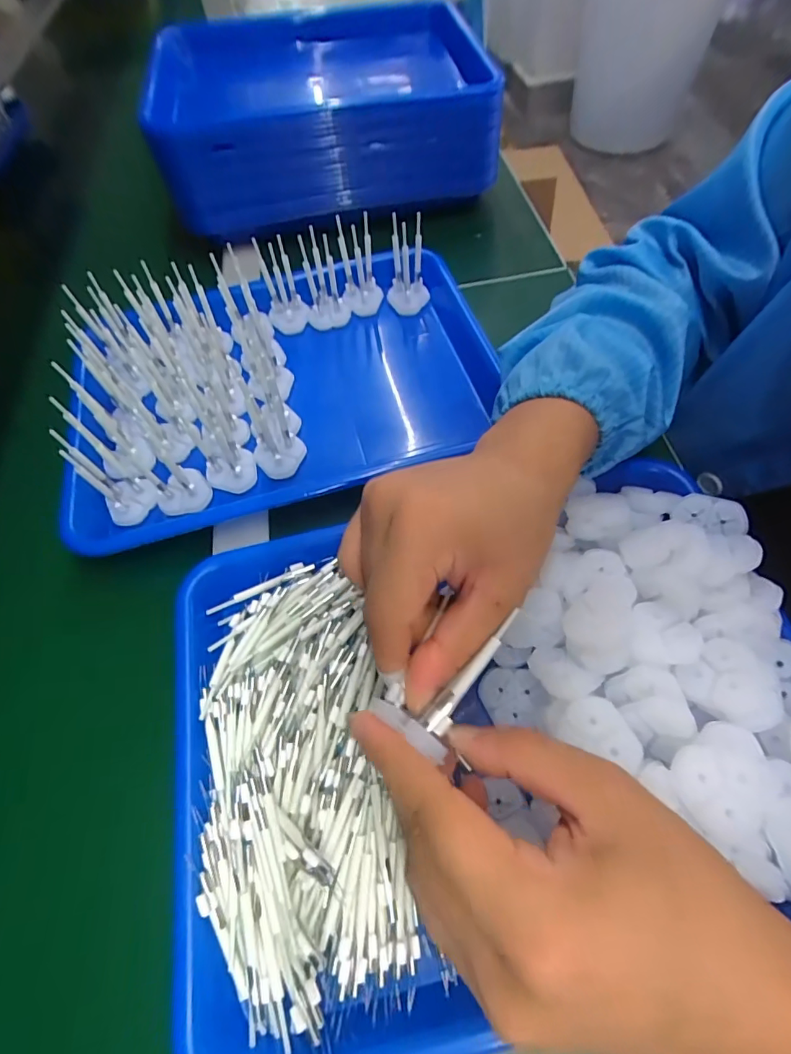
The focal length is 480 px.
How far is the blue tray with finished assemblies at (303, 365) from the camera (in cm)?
38.8
